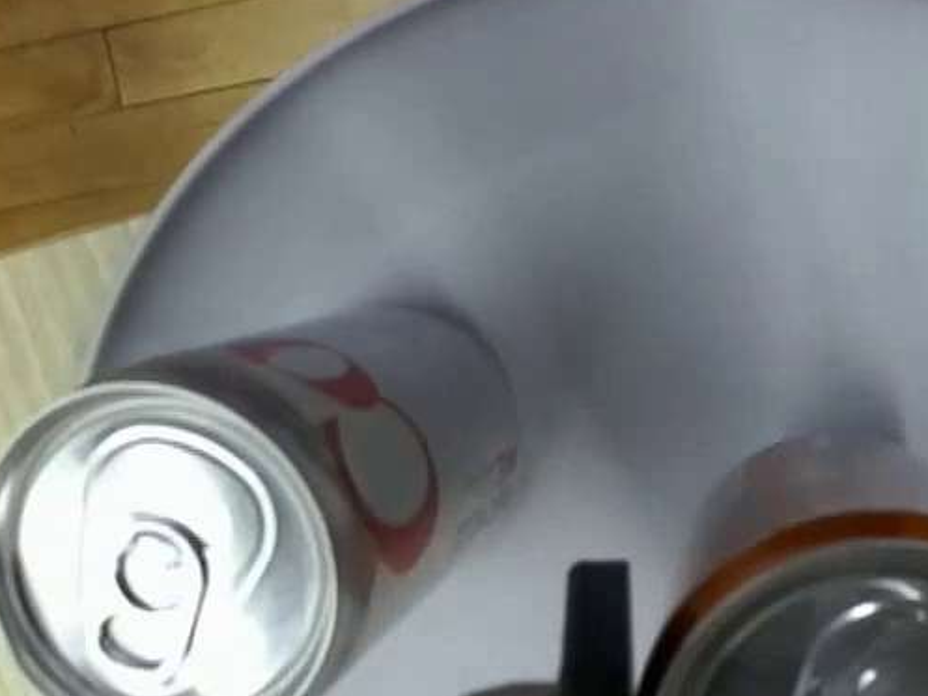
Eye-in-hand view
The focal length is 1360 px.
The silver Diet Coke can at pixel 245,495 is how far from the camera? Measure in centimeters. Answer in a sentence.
The silver Diet Coke can at pixel 245,495 sits 18.5 cm from the camera.
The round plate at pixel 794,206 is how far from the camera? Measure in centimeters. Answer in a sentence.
The round plate at pixel 794,206 sits 26.7 cm from the camera.
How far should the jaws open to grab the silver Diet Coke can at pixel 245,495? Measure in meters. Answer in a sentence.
In reality, the silver Diet Coke can at pixel 245,495 is 0.050 m wide.
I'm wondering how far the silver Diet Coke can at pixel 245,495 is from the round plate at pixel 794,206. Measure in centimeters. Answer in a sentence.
Taking depth into account, the round plate at pixel 794,206 and the silver Diet Coke can at pixel 245,495 are 13.0 cm apart.
